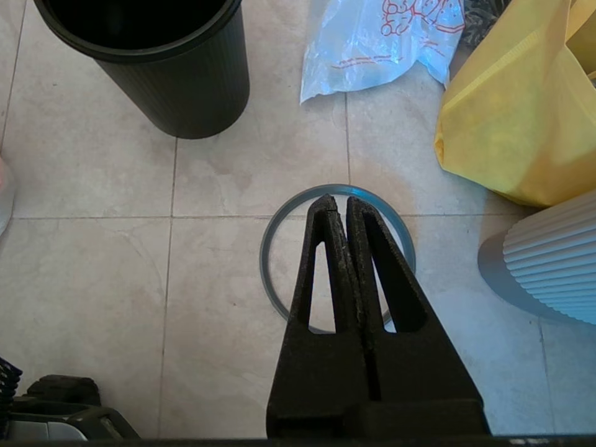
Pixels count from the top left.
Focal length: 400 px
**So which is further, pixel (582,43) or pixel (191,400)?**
pixel (191,400)

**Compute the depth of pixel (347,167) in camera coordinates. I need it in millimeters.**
700

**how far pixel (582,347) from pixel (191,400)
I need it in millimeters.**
640

